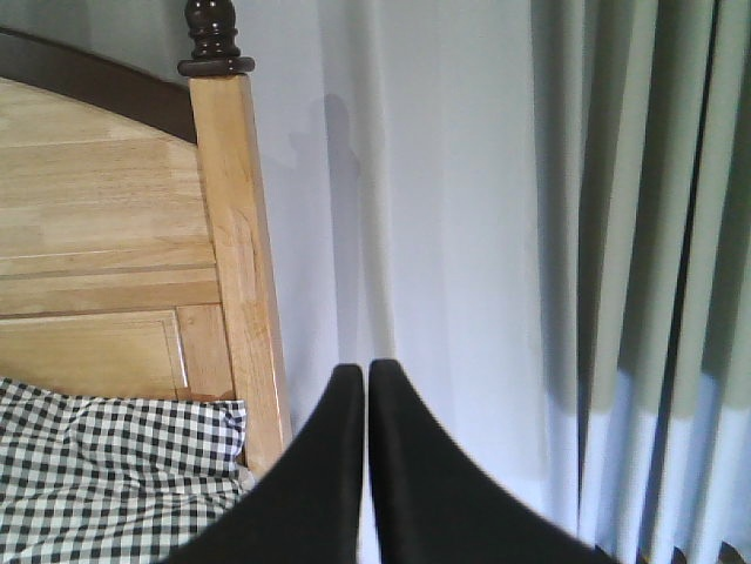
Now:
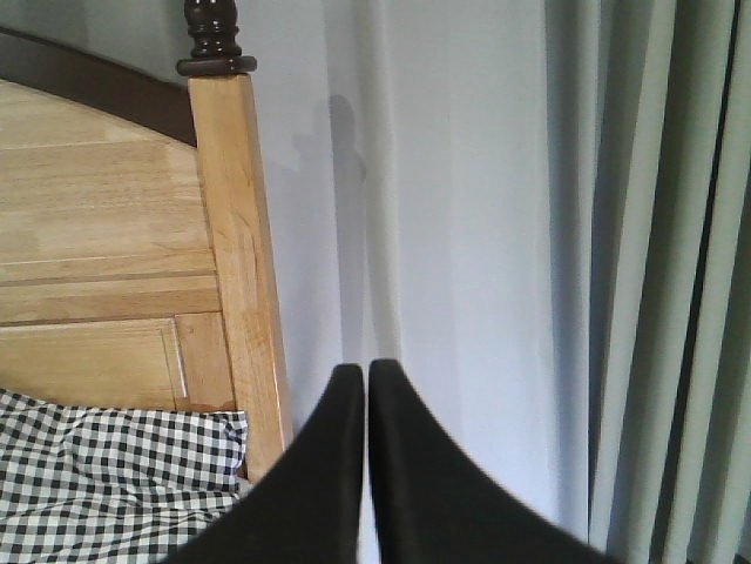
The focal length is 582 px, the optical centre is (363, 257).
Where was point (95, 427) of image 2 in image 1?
[99, 415]
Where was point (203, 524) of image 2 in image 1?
[204, 507]
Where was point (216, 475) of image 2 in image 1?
[216, 461]
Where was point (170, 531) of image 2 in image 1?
[173, 514]
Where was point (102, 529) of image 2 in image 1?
[107, 512]
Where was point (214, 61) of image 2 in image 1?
[213, 62]
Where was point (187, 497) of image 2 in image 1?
[188, 482]
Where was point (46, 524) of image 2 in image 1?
[53, 507]
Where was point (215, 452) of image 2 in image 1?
[215, 440]
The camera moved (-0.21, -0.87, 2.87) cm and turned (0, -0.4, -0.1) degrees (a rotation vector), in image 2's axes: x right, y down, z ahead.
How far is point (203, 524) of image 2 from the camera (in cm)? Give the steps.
Match in image 1: (204, 507)
Lens distortion: small
Corrected for the turn = (204, 507) rotated by (0, 0.4, 0.1) degrees = (208, 506)
Shift in y = 506 - 524 = -18 px
Pixels from centre = 506 - 257 = 249 px
Depth = (focal length · move down - pixels from centre · move ahead) / shift = (582 · (-0.87) - 249 · 2.87) / (-18) = (-506.34 - 714.63) / (-18) = -1220.97 / (-18) = 67.8 cm
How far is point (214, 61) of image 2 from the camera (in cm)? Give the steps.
Match in image 1: (213, 62)
Lens distortion: small
Corrected for the turn = (213, 62) rotated by (0, 0.4, 0.1) degrees = (218, 62)
Shift in x = 218 - 214 = 4 px, too small to triangulate
Depth ≈ 66.6 cm
